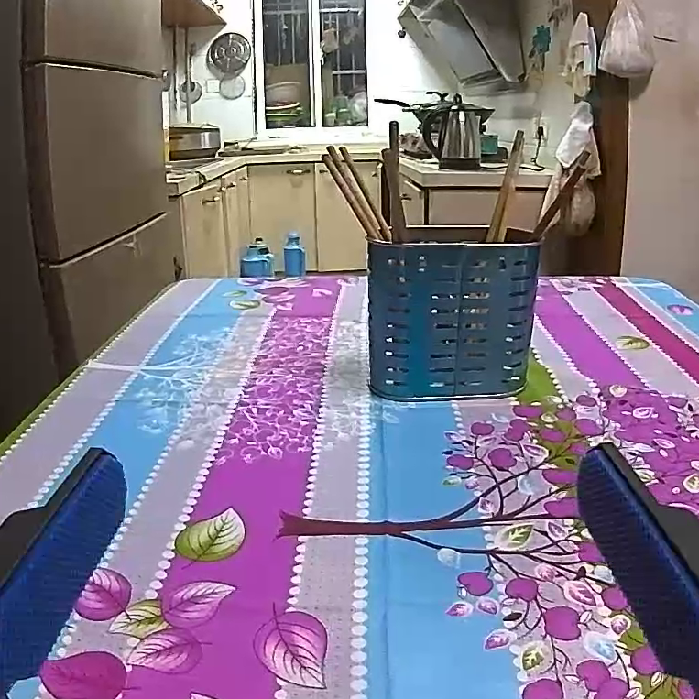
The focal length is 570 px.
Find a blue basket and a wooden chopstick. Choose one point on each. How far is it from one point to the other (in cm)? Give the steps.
Blue basket: pixel (449, 300), depth ≈ 47.1 cm
Wooden chopstick: pixel (510, 184), depth ≈ 50.7 cm
Offset across the image ≈ 12.6 cm
Depth offset = 50.7 − 47.1 = 3.6 cm
Distance = √(offset across the image² + depth offset²) = √(12.6² + 3.6²) = 13.1 cm
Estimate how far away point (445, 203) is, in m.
1.851
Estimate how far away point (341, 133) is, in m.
3.681
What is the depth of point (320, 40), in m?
3.581
